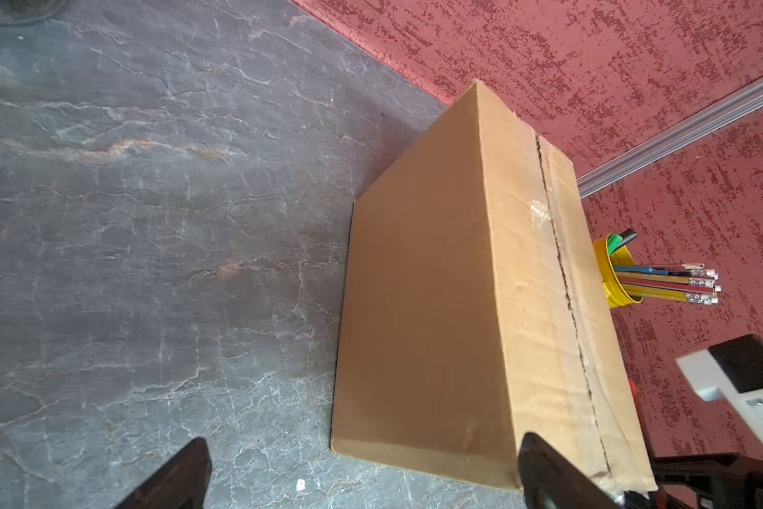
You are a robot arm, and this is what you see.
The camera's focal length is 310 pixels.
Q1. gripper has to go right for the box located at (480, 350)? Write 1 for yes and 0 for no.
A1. 1

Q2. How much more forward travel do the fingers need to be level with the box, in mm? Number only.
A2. 57

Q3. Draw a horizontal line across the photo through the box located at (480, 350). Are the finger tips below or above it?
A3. below

